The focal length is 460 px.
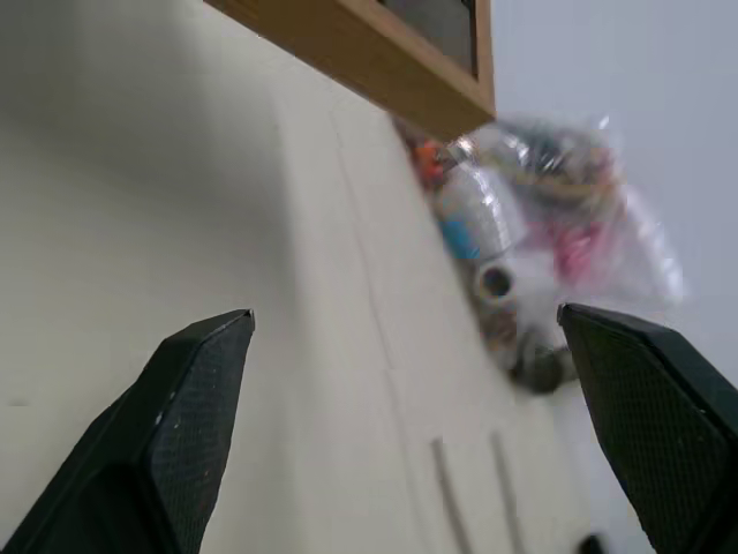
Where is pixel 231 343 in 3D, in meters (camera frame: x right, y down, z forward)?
(-0.026, 0.013, 0.089)

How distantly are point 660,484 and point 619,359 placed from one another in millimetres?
20

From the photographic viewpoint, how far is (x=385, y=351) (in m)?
0.27

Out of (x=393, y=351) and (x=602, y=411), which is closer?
(x=602, y=411)

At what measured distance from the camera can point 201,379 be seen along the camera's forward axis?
72 millimetres

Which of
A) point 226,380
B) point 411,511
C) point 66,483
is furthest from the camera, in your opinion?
point 411,511

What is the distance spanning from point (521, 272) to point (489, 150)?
15.0 centimetres

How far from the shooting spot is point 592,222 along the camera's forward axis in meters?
0.54

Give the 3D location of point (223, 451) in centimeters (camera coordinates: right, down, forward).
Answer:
(-2.5, 3.2, 8.2)

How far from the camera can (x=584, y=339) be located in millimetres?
92

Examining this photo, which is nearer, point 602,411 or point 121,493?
point 121,493

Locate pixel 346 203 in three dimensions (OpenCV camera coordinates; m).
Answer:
(-0.011, -0.050, 0.314)

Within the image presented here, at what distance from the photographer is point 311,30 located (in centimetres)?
11.6

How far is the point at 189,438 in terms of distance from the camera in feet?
0.22

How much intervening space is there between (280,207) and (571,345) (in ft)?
0.58

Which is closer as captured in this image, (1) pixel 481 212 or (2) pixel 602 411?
(2) pixel 602 411

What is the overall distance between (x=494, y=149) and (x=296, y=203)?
32.6 centimetres

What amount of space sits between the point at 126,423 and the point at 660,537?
79 mm

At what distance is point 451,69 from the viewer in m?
0.14

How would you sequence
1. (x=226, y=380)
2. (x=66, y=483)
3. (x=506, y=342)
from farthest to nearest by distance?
(x=506, y=342), (x=226, y=380), (x=66, y=483)

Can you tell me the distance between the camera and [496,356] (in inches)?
18.25

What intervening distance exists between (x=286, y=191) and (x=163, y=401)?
203 millimetres

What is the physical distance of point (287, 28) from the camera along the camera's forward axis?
0.12 meters
